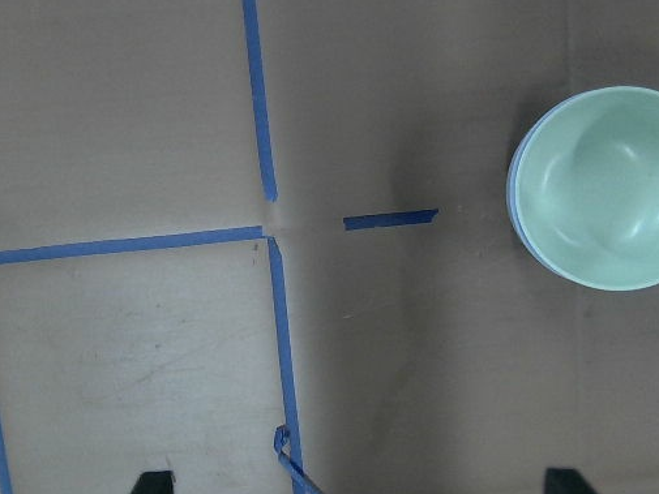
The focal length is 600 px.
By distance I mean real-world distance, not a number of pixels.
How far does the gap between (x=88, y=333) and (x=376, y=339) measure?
0.23m

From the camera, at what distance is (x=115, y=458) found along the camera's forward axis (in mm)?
487

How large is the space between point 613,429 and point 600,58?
0.30 metres

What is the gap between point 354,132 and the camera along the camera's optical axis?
46.3 centimetres

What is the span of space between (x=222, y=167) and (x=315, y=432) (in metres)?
0.23

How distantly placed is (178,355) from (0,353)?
14.1cm

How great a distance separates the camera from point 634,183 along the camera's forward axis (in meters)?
0.46

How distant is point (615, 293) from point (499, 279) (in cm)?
9.5

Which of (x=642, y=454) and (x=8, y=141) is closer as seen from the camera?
(x=8, y=141)

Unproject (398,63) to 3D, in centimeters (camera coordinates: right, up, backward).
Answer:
(5.2, 13.9, -45.8)

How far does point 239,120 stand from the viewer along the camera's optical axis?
45.9cm

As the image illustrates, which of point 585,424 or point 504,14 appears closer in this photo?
point 504,14

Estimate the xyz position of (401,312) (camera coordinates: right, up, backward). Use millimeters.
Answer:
(57, -52, -481)

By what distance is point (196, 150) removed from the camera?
1.510 ft

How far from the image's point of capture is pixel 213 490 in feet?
1.62

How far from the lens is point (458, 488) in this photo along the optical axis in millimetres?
501

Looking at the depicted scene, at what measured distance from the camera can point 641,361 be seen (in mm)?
494

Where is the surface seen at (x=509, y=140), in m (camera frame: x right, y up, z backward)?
(0.139, 0.083, -0.470)

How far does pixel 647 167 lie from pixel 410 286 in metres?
0.20

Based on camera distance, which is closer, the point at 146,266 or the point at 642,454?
the point at 146,266

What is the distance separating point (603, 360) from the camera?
49.2cm
